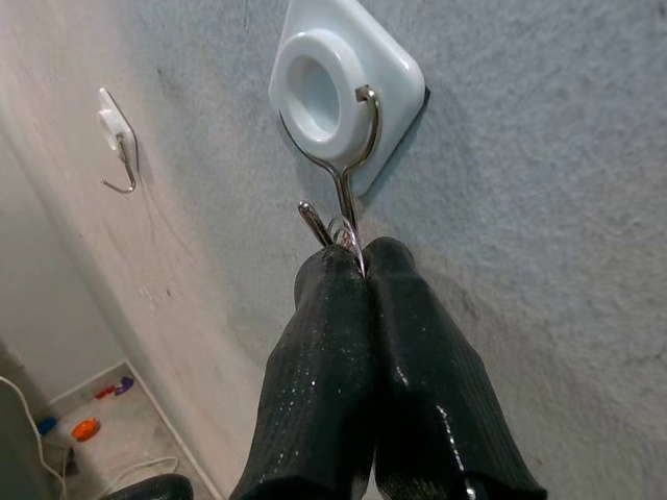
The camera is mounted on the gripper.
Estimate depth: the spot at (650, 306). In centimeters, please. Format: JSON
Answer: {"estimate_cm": 6.8}
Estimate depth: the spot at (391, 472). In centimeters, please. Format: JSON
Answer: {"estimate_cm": 6.4}
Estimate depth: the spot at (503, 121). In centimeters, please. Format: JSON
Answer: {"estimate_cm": 7.4}
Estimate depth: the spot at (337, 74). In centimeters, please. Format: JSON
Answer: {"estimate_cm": 8.9}
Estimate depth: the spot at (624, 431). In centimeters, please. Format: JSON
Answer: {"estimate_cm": 8.1}
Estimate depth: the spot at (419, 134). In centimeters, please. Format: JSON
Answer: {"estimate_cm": 8.9}
